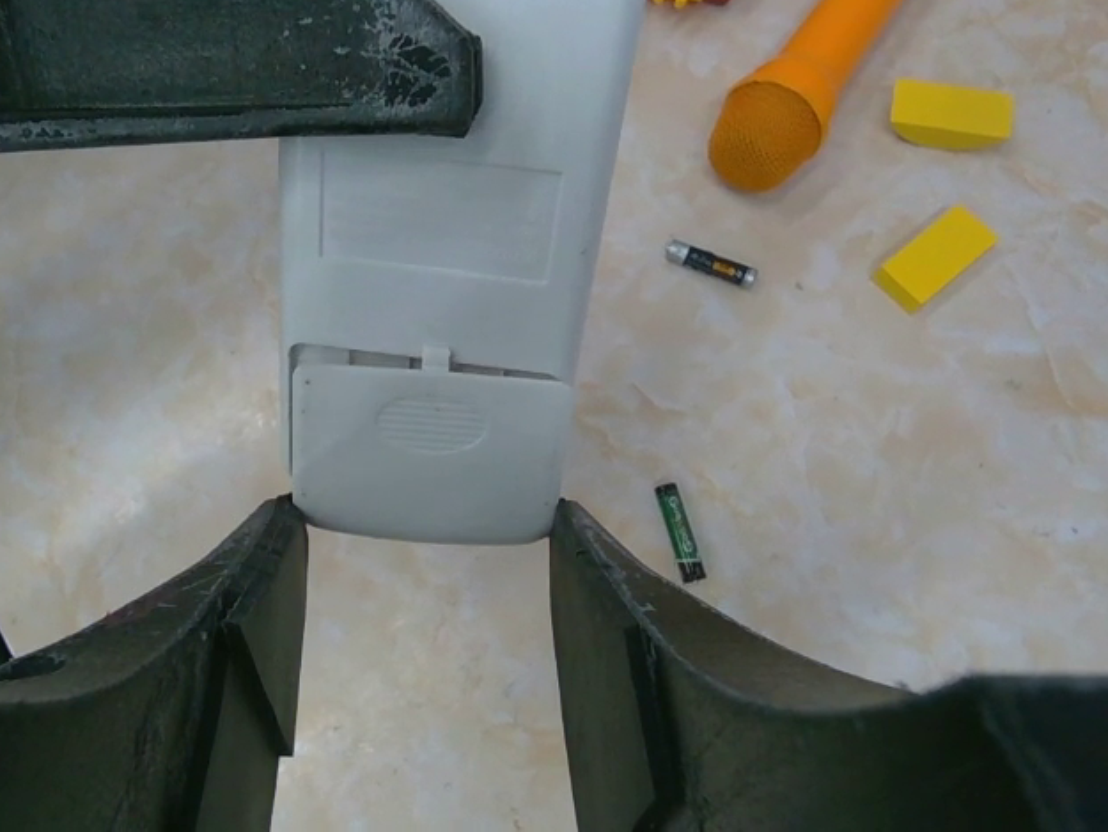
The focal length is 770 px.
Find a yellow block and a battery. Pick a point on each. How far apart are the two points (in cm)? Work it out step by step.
Yellow block: pixel (947, 247), depth ~ 34.7 cm
Battery: pixel (681, 534), depth ~ 32.7 cm
Difference in the image plane ~ 18.1 cm
Depth difference = 34.7 - 32.7 = 2.0 cm
Straight-line distance = sqrt(difference in the image plane**2 + depth difference**2) = sqrt(18.1**2 + 2.0**2) = 18.2 cm
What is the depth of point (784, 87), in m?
0.337
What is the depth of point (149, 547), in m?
0.357
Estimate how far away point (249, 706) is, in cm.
9.4
